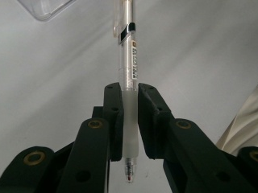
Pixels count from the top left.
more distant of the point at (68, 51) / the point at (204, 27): point at (204, 27)
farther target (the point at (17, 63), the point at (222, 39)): point at (222, 39)
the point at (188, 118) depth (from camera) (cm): 19.1
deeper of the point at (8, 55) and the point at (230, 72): point at (230, 72)
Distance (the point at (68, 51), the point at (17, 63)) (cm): 4.5
